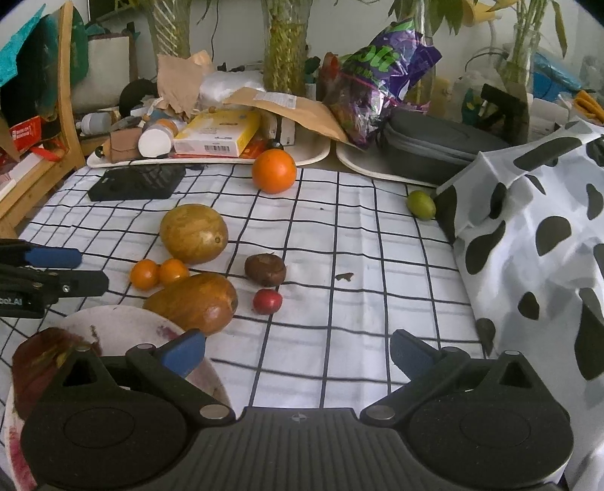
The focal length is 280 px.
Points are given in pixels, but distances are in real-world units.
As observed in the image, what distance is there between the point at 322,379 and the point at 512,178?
266 millimetres

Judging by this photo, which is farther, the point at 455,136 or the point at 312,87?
the point at 312,87

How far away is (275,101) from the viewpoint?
0.335m

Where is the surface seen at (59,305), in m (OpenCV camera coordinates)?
(-0.242, 0.043, 0.209)

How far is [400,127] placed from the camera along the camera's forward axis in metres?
0.307

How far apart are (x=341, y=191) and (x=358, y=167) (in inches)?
1.80

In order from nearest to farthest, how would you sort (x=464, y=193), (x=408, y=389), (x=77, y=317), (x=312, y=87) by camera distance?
(x=408, y=389) → (x=77, y=317) → (x=464, y=193) → (x=312, y=87)

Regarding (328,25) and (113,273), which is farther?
(328,25)

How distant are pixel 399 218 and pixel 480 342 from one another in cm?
16.2

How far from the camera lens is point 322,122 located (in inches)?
13.62

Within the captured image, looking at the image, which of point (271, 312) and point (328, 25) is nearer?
point (271, 312)

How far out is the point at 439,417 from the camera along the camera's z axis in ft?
0.162

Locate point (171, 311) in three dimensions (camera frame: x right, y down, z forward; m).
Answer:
(-0.088, 0.034, 0.182)

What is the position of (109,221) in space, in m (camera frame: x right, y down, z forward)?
(-0.235, -0.053, 0.294)

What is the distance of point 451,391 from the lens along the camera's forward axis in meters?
0.066

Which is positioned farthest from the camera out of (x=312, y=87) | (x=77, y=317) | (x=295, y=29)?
(x=312, y=87)

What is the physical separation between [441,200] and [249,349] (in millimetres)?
267

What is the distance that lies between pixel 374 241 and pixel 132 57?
105.1cm

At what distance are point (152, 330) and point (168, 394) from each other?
0.140 metres

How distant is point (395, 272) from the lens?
0.250m

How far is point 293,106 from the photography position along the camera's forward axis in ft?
1.120

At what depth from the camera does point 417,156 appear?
0.298 meters

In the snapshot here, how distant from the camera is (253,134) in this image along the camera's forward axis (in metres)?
0.397
